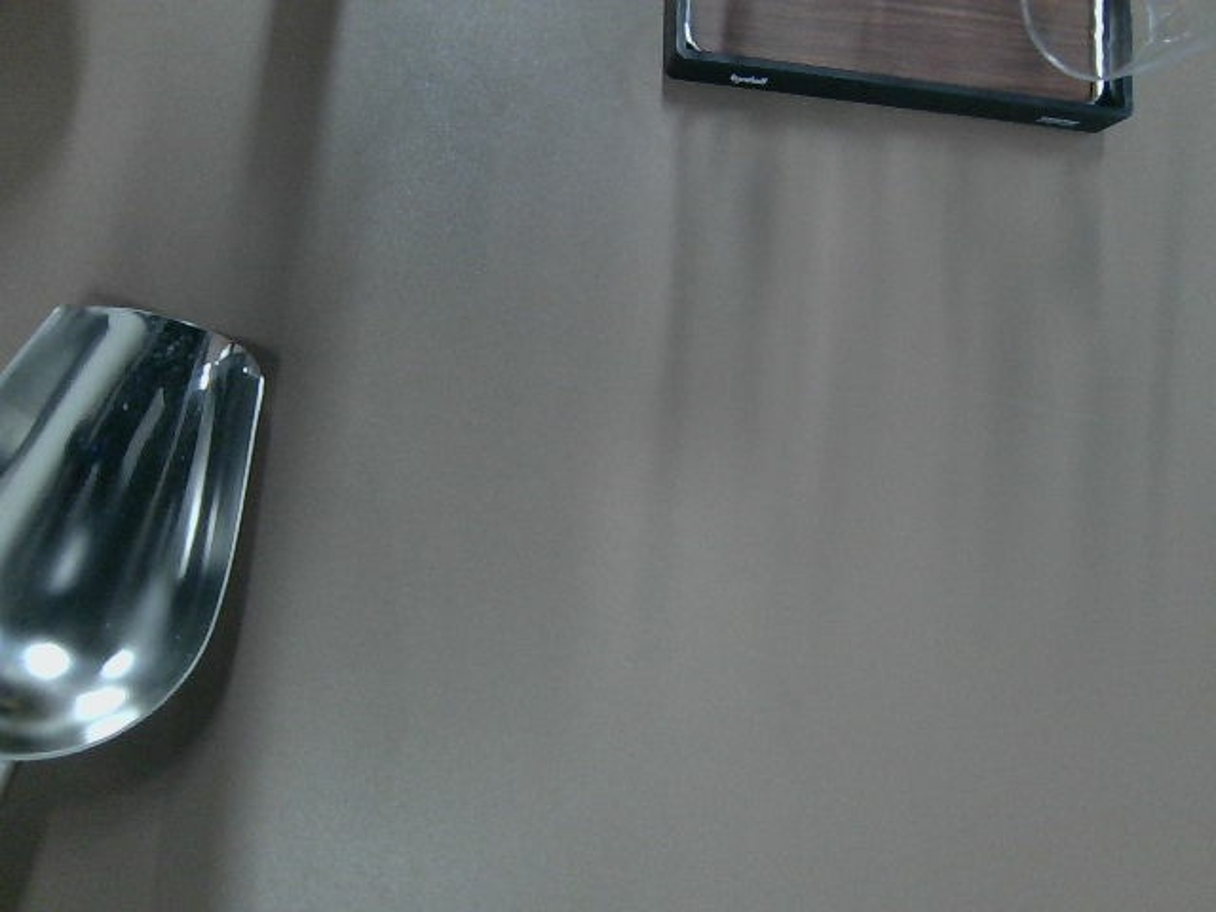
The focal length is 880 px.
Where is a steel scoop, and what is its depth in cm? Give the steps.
Position in the image: (128, 407)
Edge pixels: (132, 310), (132, 724)
Size in pixels = 724 - 310 = 414 px
Actual size ≈ 13.6 cm
Depth = focal length · actual size / size in pixels = 880 · 13.6 / 414 = 28.9 cm
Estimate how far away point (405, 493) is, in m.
0.328
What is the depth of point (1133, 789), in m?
0.383
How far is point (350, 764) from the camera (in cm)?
31.7
